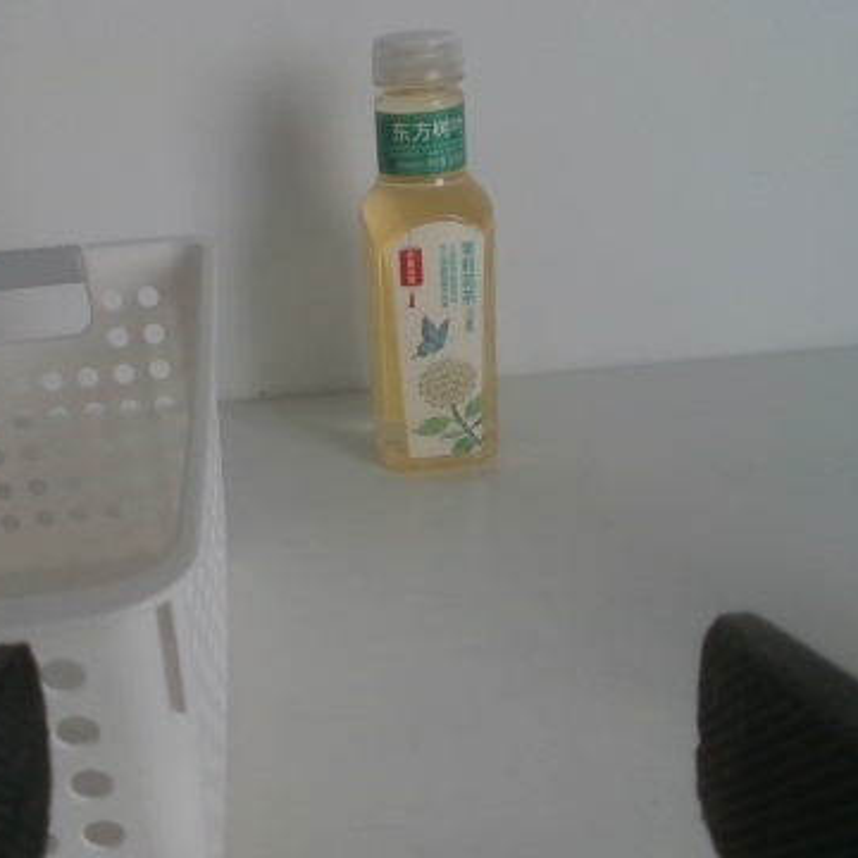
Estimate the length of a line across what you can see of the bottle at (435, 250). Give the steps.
Physical size ≈ 5.9 cm
Endpoints: (364, 253), (492, 249)
Apparent size = √((492 - 364)² + (253 - 249)²) = 128 px
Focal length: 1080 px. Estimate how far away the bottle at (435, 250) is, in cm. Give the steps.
Distance = focal length · physical size / apparent size = 1080 · 5.9 / 128 = 49.8 cm
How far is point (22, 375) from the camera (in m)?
0.459
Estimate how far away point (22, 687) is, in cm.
11.0
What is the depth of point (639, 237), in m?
0.622
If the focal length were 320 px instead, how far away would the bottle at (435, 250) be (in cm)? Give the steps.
Distance = focal length · physical size / apparent size = 320 · 5.9 / 128 = 14.8 cm
